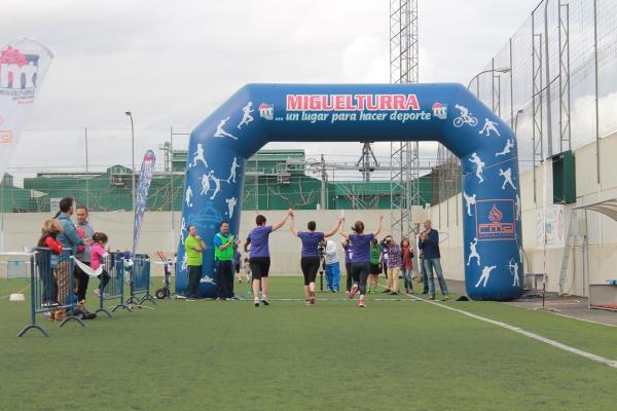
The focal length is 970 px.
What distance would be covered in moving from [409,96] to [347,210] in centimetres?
3433

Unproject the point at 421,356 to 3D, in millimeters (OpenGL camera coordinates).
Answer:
(1108, -1482, -9570)

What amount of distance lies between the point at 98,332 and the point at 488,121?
11.9 meters

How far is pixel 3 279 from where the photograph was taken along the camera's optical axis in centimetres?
4750

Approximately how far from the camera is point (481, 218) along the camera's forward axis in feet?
70.7

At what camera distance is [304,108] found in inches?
861

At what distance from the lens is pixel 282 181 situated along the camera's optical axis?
187ft

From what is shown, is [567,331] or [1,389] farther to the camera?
[567,331]

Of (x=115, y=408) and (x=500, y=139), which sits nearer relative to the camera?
(x=115, y=408)

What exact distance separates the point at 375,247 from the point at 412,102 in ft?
22.8

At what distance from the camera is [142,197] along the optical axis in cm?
1911

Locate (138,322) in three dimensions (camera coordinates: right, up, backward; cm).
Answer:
(-260, -178, -1484)

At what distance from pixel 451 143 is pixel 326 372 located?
47.6ft

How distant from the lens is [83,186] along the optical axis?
5541 centimetres

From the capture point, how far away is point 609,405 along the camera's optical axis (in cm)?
638

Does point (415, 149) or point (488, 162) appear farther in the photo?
point (415, 149)

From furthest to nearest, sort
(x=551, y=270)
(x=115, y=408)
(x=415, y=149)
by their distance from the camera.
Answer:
(x=415, y=149) → (x=551, y=270) → (x=115, y=408)

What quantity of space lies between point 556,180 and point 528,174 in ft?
11.0

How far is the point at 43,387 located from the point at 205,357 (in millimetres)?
2346

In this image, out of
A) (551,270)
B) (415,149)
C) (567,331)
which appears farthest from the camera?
(415,149)

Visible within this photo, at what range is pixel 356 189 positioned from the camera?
6034 centimetres

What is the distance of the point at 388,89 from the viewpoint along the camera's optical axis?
21969mm

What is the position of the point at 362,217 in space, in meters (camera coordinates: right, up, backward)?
(3.08, -0.68, -55.53)
